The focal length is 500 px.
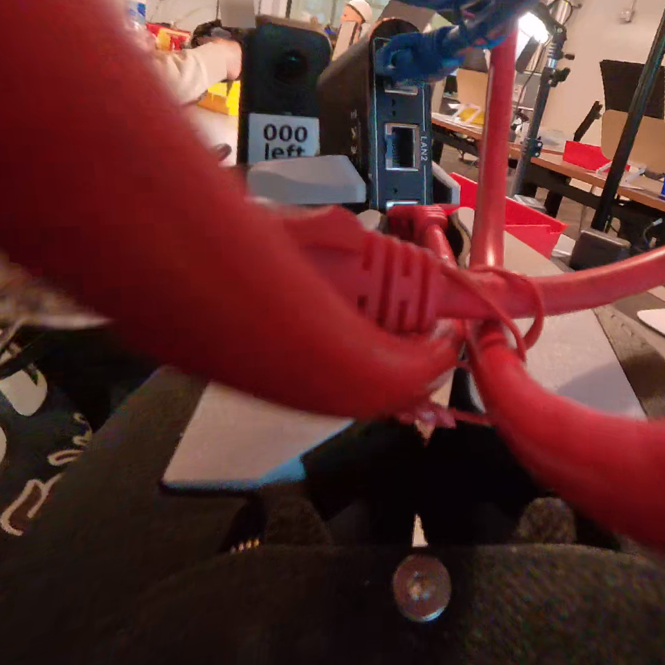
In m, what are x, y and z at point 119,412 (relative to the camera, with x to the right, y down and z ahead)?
(-0.029, 0.010, 0.082)

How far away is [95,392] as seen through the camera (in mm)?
85

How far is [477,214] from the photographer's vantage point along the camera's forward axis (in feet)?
0.329

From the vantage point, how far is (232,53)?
0.981 metres

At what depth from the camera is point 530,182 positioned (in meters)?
2.335

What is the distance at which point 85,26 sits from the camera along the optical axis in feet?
0.118

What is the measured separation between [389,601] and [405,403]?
0.74 inches

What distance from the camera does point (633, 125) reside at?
4.761 ft

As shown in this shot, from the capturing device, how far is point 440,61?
117mm

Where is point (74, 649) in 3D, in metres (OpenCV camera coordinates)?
(-0.023, 0.029, 0.060)

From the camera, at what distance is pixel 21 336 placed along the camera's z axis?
0.313 metres

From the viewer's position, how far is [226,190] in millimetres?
40

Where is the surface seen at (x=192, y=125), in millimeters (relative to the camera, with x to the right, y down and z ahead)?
(-11, -17, 39)
